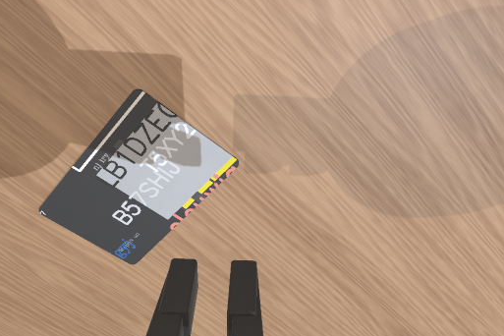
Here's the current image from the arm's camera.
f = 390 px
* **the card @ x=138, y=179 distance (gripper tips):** 6.8 centimetres
